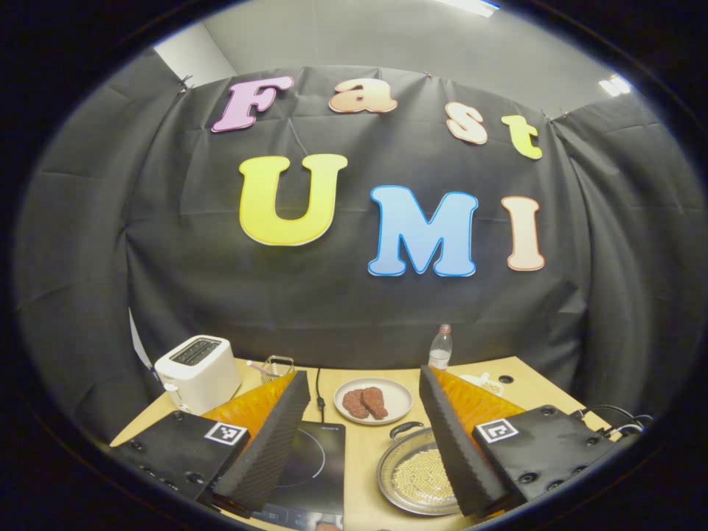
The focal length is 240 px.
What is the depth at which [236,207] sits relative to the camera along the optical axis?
651mm

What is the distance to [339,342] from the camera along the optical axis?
2.361 ft

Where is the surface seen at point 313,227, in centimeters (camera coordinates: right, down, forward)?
(-11.6, -12.4, 66.3)

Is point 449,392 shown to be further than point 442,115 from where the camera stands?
No

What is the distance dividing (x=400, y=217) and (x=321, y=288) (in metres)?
0.33

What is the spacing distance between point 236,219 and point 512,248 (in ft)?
3.01

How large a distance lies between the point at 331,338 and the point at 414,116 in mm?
911

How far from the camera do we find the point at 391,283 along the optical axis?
686mm

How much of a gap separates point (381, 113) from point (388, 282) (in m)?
0.67

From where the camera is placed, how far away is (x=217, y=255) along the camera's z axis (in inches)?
26.09

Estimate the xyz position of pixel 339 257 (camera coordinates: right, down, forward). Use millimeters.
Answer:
(-41, -25, 676)

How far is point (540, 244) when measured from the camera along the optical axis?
668 mm

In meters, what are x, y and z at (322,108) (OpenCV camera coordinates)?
(-0.114, -0.635, 0.659)

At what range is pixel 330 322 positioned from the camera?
0.71 metres

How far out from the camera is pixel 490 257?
0.67m

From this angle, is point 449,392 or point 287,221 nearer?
point 449,392

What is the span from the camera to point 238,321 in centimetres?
69.7

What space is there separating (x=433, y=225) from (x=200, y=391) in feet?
2.60

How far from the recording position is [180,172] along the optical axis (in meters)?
0.62

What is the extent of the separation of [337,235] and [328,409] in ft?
1.79

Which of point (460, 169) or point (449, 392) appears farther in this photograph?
point (460, 169)
